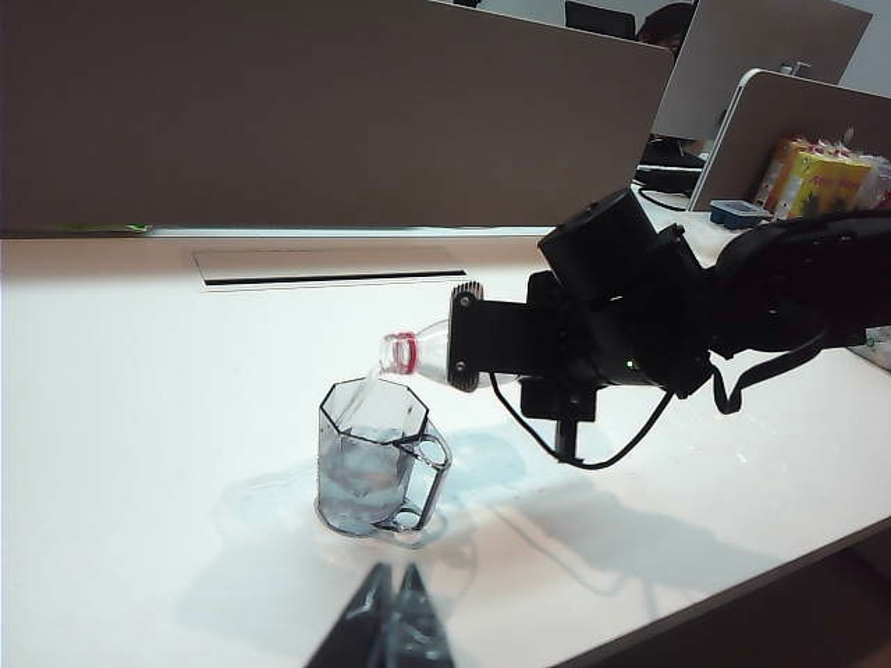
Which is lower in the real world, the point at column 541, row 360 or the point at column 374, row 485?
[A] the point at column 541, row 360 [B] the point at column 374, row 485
[B] the point at column 374, row 485
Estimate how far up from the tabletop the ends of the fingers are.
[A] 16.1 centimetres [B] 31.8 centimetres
[B] 31.8 centimetres
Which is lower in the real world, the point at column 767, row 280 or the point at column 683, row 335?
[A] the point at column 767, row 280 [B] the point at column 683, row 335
[B] the point at column 683, row 335
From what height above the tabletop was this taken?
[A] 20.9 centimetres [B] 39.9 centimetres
[B] 39.9 centimetres
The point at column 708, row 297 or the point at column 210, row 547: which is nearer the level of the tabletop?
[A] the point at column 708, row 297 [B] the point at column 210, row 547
[B] the point at column 210, row 547
